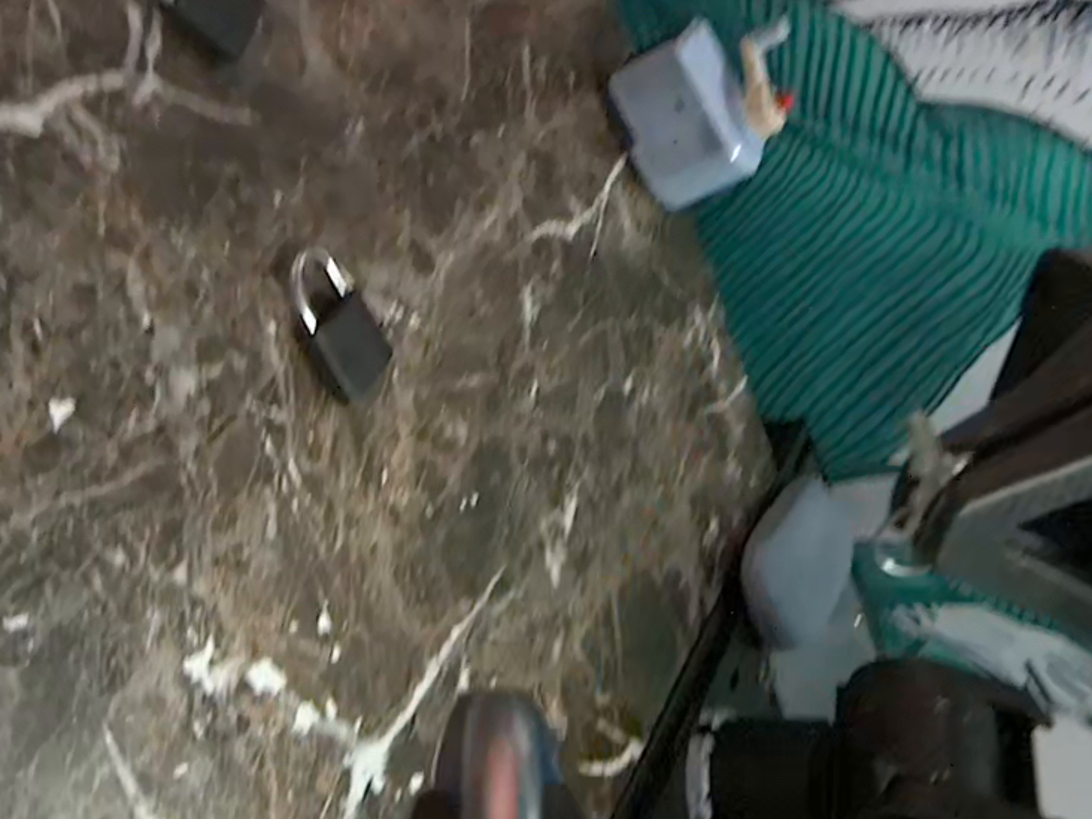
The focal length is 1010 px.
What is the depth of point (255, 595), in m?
0.309
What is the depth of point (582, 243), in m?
0.534
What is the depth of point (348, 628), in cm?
33.6
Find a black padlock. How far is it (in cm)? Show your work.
Location: (345, 339)
Opposite edges: (299, 256), (374, 393)
Apparent size = sqrt((374 - 299)^2 + (393 - 256)^2) = 156 px
Actual size ≈ 5.3 cm
Depth = focal length * actual size / apparent size = 1010 * 5.3 / 156 = 34.3 cm
